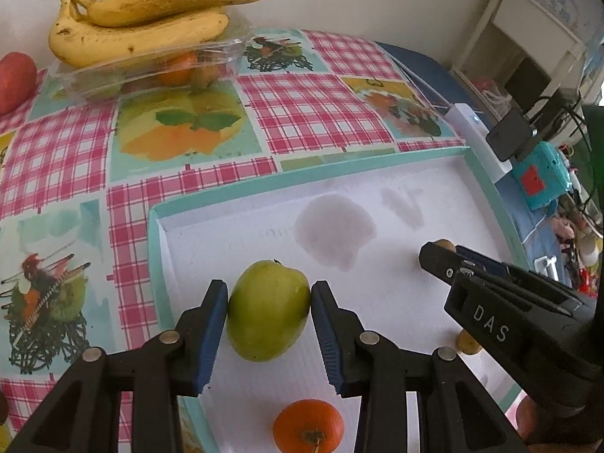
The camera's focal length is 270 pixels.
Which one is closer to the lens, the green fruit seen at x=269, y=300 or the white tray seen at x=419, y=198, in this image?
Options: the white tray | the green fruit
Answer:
the green fruit
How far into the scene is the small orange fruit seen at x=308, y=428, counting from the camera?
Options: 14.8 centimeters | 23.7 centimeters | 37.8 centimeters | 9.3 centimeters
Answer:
9.3 centimeters
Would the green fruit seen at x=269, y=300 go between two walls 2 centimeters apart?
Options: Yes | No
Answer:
No
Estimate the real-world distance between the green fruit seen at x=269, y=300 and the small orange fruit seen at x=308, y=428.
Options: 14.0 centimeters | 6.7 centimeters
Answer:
6.7 centimeters
